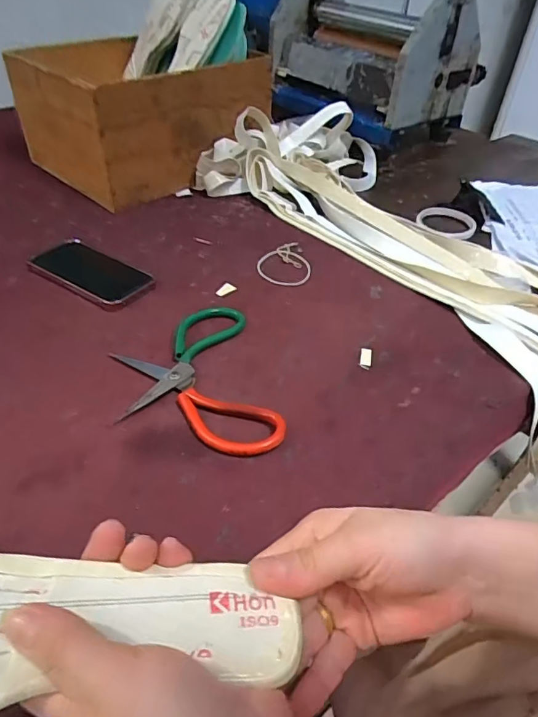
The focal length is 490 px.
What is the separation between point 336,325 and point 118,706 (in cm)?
43.5

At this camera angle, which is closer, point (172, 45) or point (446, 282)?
point (446, 282)

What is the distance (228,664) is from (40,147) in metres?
0.841

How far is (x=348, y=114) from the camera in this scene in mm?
820

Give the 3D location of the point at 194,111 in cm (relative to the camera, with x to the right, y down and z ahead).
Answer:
(-11.0, -36.9, 73.8)

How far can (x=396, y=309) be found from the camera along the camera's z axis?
23.20 inches

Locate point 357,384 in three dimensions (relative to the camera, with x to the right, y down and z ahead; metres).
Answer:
(0.088, 0.026, 0.490)

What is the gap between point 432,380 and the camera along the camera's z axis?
499mm

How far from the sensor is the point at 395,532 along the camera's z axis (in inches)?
9.66

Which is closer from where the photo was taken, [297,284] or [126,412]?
[126,412]

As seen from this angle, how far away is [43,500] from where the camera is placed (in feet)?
1.231

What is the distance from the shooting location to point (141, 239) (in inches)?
26.52

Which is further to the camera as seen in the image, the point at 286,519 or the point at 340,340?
the point at 340,340

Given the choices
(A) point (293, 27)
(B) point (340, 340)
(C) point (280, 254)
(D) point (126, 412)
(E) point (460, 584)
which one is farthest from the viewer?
(A) point (293, 27)

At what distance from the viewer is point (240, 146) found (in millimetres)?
792

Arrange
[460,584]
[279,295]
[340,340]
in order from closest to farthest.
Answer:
[460,584] < [340,340] < [279,295]

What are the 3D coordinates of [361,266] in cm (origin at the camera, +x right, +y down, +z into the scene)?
(12.5, -12.4, 66.0)

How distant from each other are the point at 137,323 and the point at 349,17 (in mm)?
825

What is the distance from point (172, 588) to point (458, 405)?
1.115 feet

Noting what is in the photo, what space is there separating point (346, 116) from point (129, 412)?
2.112 ft

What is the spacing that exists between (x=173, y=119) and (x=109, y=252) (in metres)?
0.234

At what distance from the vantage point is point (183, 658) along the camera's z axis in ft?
0.648

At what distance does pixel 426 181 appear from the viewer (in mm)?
885
